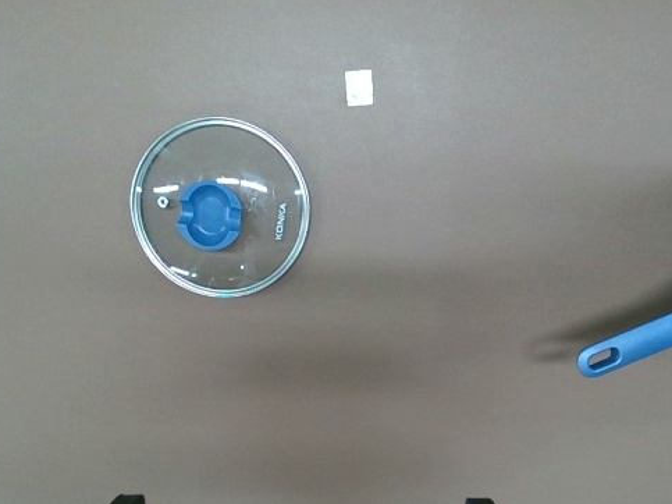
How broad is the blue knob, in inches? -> 2.1 in
